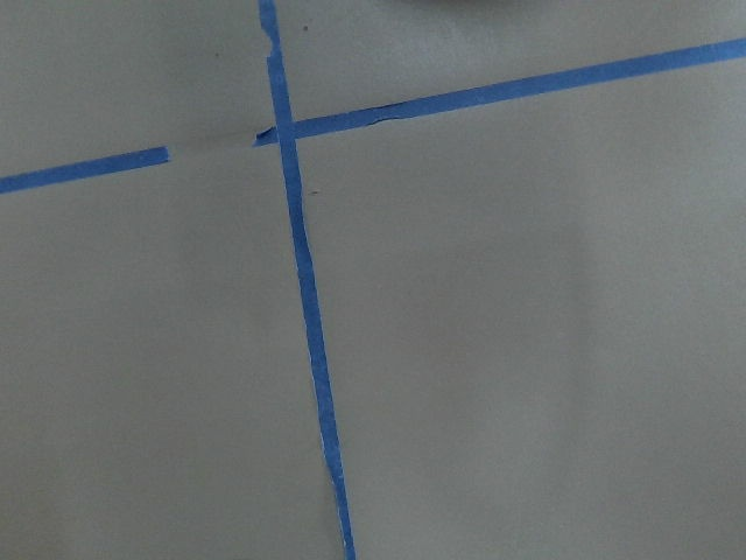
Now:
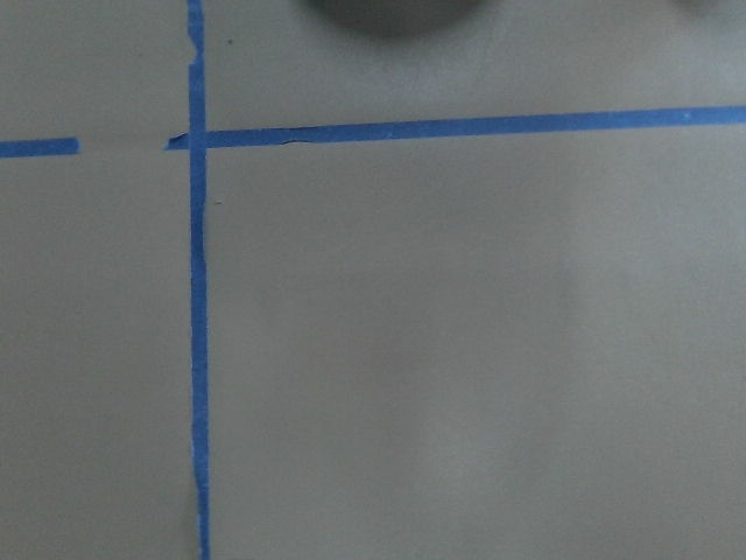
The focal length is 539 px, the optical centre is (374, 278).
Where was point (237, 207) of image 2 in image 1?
[334, 193]
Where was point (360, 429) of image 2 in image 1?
[490, 402]
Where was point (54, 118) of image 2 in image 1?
[140, 131]
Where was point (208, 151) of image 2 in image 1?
[297, 141]
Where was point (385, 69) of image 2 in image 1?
[466, 31]
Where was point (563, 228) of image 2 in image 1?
[675, 167]
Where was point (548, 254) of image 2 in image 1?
[663, 197]
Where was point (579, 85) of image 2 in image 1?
[673, 17]
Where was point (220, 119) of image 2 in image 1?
[305, 108]
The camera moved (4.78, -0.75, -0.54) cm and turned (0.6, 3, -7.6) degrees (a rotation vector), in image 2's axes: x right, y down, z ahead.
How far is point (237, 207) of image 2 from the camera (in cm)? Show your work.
In image 1: (334, 193)
Lens distortion: small
Corrected for the turn = (334, 193) rotated by (-0.6, -3, 7.6) degrees = (317, 192)
Parallax in x = 317 - 237 = 80 px
Pixels from centre = 317 - 374 = -57 px
Depth = (focal length * move right - pixels from centre * move ahead) / parallax = (539 * 4.78 - (-57) * (-0.54)) / 80 = (2576.42 - 30.78) / 80 = 2545.64 / 80 = 31.8 cm
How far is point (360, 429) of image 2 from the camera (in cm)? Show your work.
In image 1: (490, 402)
Lens distortion: small
Corrected for the turn = (490, 402) rotated by (-0.6, -3, 7.6) degrees = (444, 419)
Parallax in x = 444 - 360 = 84 px
Pixels from centre = 444 - 374 = 70 px
Depth = (focal length * move right - pixels from centre * move ahead) / parallax = (539 * 4.78 - 70 * (-0.54)) / 84 = (2576.42 - (-37.8)) / 84 = 2614.22 / 84 = 31.1 cm
